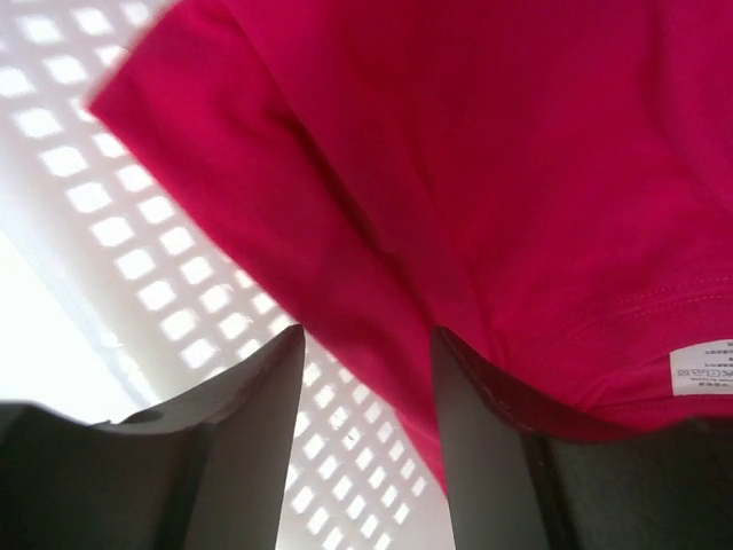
does the point at [690, 187] exceed 30 centimetres in distance from the camera
Return a boolean.
Answer: false
Work out how far the point at [425, 61] is from the camera's viewpoint. Give it in centimeters. Reply in plain English.
Answer: The point at [425, 61] sits 12.6 centimetres from the camera.
Please compare the point at [679, 499] and the red shirt at pixel [482, 171] and say which is nearer to the camera. Reply in plain English.
Answer: Depth-wise, of the point at [679, 499] and the red shirt at pixel [482, 171], the nearer is the point at [679, 499].
Which one is closer to the lens, the point at [607, 242] or the point at [471, 470], in this image? Reply in plain English.
Answer: In the depth comparison of the point at [607, 242] and the point at [471, 470], the closer one is the point at [471, 470].
What depth does the camera see the point at [677, 110] at? Give it in centimeters. Reply in plain English.
Answer: The camera is separated from the point at [677, 110] by 11.5 centimetres.
What is the true 3D distance from the point at [690, 187] to the red shirt at pixel [482, 171]? Give it in centimeters. Reply in plain English.
Answer: The Euclidean distance from the point at [690, 187] to the red shirt at pixel [482, 171] measures 5.6 centimetres.
the point at [693, 209] further than 9 centimetres from cam
Return a boolean.
Answer: true
